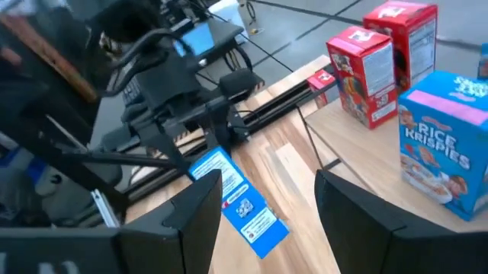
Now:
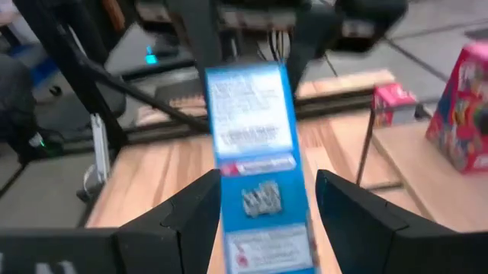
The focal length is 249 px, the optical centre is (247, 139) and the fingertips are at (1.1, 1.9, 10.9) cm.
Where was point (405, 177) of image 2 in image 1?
[336, 151]
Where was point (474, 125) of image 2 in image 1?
[357, 93]
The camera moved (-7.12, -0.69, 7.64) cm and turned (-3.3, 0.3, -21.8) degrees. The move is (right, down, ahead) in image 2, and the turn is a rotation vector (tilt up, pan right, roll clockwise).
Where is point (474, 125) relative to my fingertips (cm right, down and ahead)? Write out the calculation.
Match in image 1: (357, 93)
Lens distortion: small
With the camera's turn undone = (357, 93) rotated by (3.3, -0.3, 21.8) degrees = (368, 123)
Disparity in x = 368 - 474 = -106 px
Pixels from centre = 368 - 247 = 121 px
Depth = (focal length · move right - pixels from centre · move ahead) / disparity = (249 · (-7.12) - 121 · 7.64) / (-106) = (-1772.88 - 924.44) / (-106) = -2697.32 / (-106) = 25.4 cm
Right of the camera ≈ 23.6 cm
Down from the camera ≈ -1.4 cm
Offset = (right, down, depth) - fingertips = (23.6, -1.4, 25.4) - (1.1, 1.9, 10.9) = (22.5, -3.3, 14.5) cm
Between the fingers? no
